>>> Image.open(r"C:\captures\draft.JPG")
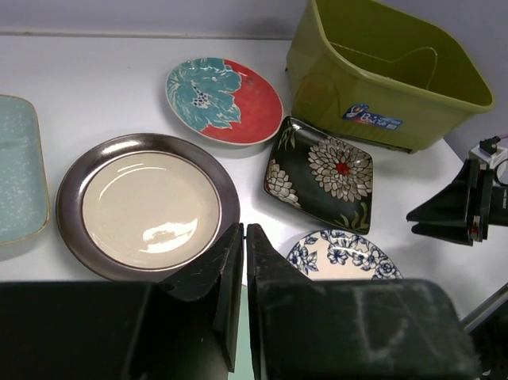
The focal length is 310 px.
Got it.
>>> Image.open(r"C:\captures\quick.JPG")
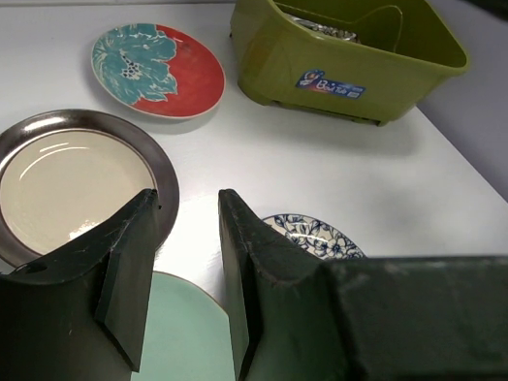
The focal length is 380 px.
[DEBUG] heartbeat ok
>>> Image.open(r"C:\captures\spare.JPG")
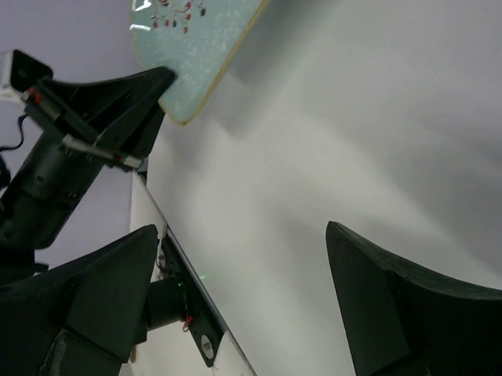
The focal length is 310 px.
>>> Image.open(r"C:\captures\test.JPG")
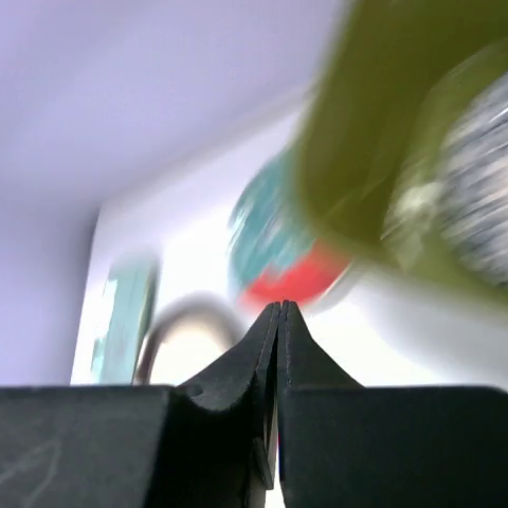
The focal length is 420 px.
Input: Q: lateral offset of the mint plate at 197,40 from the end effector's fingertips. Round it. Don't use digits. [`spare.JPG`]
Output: left: four centimetres
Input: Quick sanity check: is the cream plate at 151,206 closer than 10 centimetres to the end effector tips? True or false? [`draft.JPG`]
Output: false
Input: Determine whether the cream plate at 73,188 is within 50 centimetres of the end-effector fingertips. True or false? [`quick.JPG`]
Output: true
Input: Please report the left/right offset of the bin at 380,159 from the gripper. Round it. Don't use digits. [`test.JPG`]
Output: right: eight centimetres
